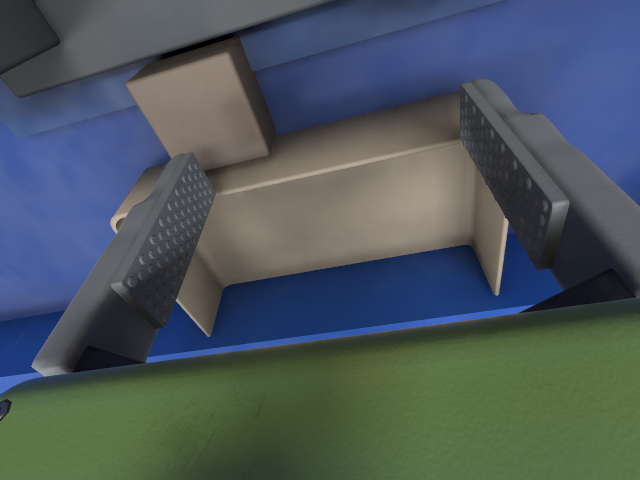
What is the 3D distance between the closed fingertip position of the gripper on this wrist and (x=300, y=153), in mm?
34

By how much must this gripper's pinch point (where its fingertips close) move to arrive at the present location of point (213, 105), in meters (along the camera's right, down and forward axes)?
(-0.049, -0.023, 0.017)

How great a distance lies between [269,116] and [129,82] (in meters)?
0.066

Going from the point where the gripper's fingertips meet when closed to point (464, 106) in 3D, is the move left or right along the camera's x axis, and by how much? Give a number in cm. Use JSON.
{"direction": "right", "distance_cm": 4.9}

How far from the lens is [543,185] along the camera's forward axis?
0.257ft

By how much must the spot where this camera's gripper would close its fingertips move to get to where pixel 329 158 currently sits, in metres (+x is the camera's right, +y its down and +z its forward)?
(0.003, 0.000, 0.022)

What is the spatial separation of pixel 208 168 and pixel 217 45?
5.7cm

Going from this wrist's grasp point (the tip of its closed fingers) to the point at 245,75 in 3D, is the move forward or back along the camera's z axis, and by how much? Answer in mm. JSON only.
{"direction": "forward", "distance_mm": 18}

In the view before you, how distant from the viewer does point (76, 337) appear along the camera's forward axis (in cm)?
8.2

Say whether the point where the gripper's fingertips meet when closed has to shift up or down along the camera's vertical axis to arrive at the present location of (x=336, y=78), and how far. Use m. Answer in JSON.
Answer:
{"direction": "up", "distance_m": 0.044}

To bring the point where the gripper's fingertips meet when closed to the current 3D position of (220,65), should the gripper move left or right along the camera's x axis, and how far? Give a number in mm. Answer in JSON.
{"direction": "left", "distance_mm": 43}

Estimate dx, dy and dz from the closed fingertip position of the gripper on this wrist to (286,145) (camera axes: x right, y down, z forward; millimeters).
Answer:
(-19, -11, 42)

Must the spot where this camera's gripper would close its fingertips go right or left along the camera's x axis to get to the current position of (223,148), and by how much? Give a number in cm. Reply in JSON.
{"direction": "left", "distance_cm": 4.9}

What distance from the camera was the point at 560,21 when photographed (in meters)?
0.161

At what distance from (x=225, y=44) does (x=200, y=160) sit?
55 mm

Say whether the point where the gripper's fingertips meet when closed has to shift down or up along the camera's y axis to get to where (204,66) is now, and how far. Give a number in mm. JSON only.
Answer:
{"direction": "up", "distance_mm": 35}

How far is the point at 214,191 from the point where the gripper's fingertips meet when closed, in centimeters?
5.3

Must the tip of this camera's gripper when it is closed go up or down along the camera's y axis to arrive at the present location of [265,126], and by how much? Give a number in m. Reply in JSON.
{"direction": "up", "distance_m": 0.019}

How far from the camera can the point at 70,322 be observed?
86 mm

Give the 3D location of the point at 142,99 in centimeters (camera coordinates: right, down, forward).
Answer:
(-7.9, -6.3, 15.7)
